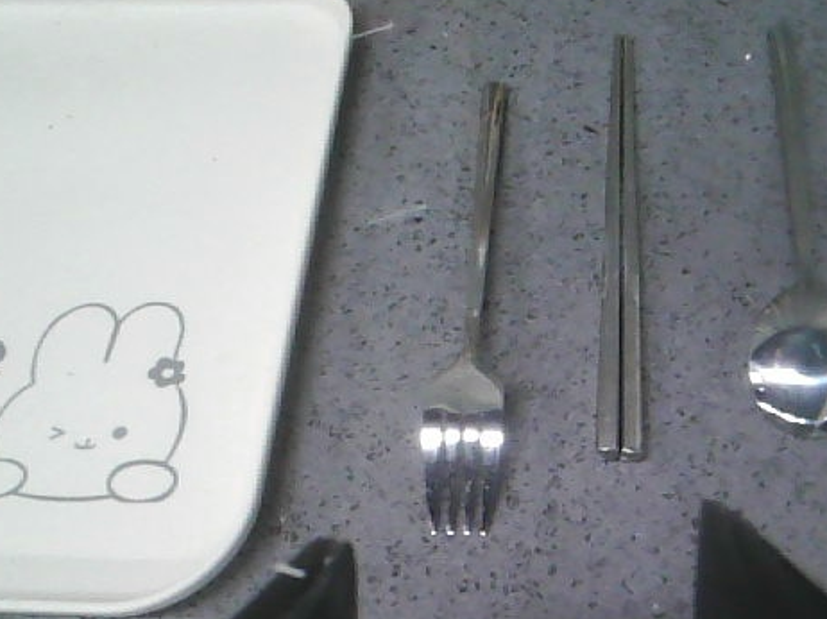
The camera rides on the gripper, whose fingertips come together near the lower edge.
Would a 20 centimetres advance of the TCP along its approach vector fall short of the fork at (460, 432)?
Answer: No.
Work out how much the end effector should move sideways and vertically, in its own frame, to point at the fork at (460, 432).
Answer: Left by 2.0 centimetres, down by 4.4 centimetres.
